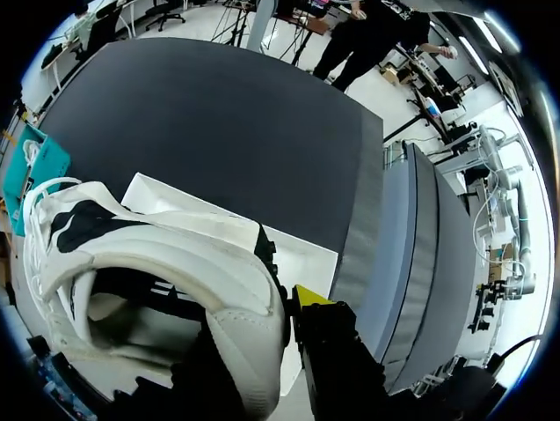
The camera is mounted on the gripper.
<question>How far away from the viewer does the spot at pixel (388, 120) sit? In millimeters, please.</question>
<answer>2066 millimeters.</answer>
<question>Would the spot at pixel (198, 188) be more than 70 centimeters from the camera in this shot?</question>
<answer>No.</answer>
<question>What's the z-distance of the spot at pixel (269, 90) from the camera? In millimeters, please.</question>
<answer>527 millimeters.</answer>
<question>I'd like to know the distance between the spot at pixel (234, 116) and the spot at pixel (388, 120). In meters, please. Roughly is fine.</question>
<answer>2.51 meters.</answer>
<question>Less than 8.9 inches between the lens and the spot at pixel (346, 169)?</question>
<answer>No.</answer>
